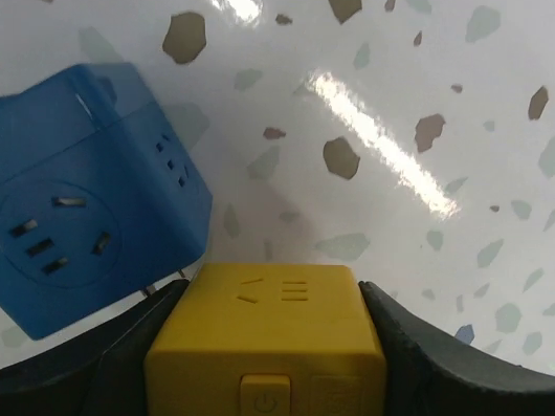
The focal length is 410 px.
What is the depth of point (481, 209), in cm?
19.0
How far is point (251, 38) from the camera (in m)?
0.150
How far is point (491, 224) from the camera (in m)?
0.194
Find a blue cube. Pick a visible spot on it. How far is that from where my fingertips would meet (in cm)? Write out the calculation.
Where the fingertips would meet: pixel (273, 290), depth ~ 14.8 cm
Blue cube: pixel (83, 200), depth ~ 10.7 cm
Ahead = object depth - fingertip depth = 10.7 - 14.8 = -4.1 cm
Right of the fingertips ~ -4.8 cm
Down from the fingertips ~ -3.0 cm
Distance = sqrt(ahead**2 + right**2 + down**2) = sqrt((-4.1)**2 + (-4.8)**2 + (-3.0)**2) = 7.0 cm
